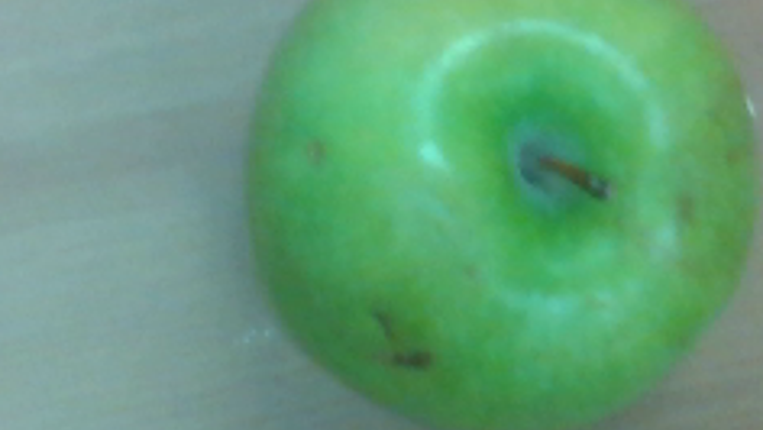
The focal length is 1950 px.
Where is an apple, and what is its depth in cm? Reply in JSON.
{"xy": [502, 182], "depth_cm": 25.9}
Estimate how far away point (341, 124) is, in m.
0.262
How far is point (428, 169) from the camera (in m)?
0.258
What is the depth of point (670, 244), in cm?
26.1
